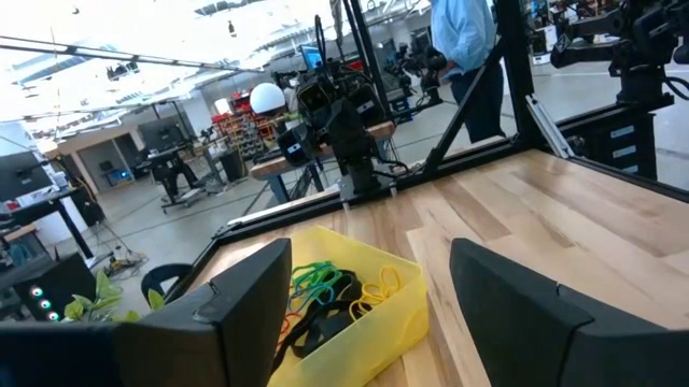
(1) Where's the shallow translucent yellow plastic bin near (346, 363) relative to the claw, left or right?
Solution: left
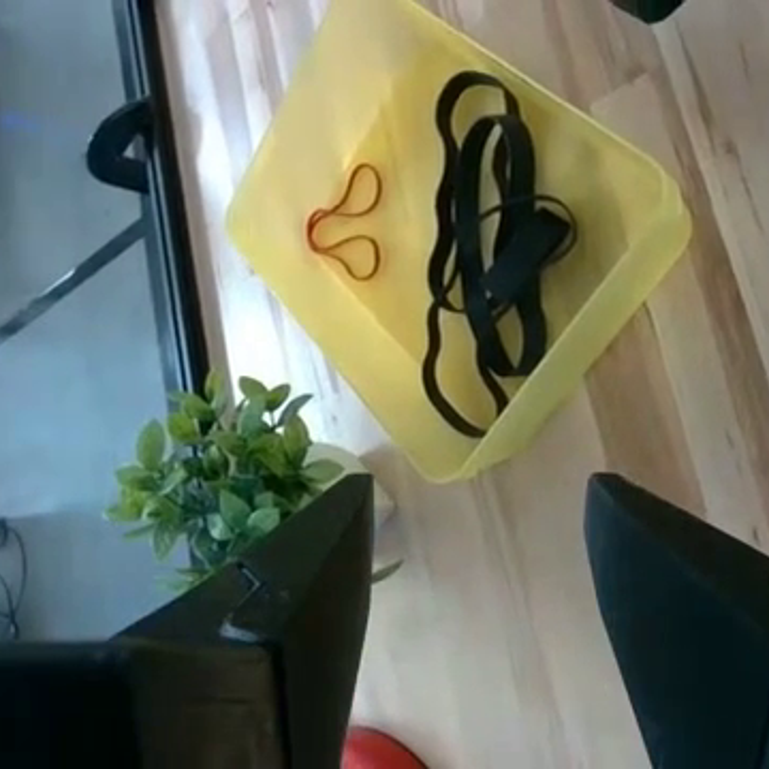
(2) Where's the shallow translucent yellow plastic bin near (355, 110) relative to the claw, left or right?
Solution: left
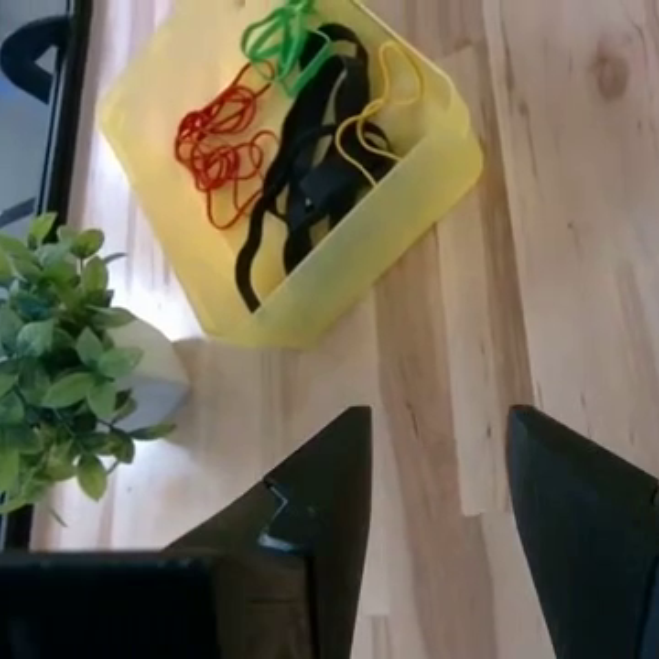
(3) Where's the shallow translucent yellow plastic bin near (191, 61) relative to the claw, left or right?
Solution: left
